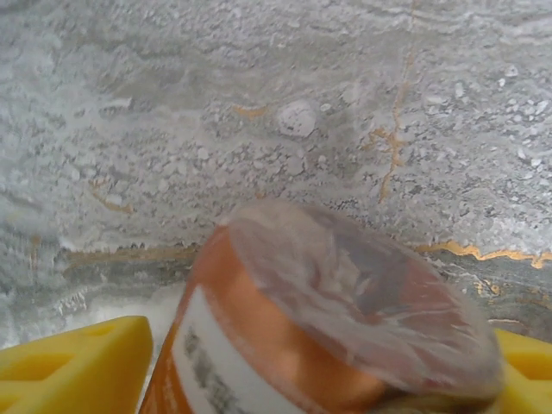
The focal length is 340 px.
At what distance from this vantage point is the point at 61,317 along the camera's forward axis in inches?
4.52

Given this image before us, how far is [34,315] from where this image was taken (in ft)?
0.38

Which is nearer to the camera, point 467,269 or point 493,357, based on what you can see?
point 493,357

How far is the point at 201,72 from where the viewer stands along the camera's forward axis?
9.6 cm

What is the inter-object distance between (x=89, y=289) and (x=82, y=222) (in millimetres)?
23

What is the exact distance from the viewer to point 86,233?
0.11 m

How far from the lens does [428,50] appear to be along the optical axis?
9.0 cm

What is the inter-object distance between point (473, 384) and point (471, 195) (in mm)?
50

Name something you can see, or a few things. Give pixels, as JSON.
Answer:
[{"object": "orange bottle", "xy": [345, 328]}]

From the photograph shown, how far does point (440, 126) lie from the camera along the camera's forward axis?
9.3cm

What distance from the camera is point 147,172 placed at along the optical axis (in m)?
0.10

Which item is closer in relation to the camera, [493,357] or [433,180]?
[493,357]

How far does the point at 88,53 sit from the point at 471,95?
0.11 meters

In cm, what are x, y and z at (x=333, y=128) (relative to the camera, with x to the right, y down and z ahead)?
(1.5, -2.2, 9.6)

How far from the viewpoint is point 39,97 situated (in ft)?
0.33

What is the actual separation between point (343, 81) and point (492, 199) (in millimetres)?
54

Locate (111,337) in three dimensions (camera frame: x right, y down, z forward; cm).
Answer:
(-3.8, 3.0, 7.6)
